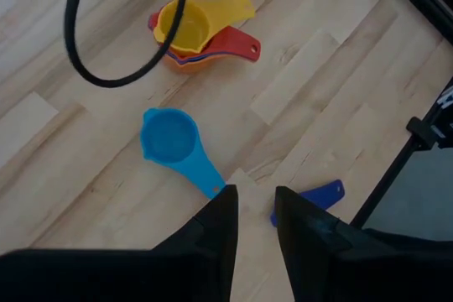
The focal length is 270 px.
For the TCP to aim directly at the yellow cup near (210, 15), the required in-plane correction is 43 mm left and 102 mm up.
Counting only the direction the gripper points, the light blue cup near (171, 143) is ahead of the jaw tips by 247 mm.
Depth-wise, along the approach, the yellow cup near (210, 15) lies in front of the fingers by 282 mm.
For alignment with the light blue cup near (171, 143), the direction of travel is left.
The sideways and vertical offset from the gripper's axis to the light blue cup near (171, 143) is 96 mm left and 56 mm down.
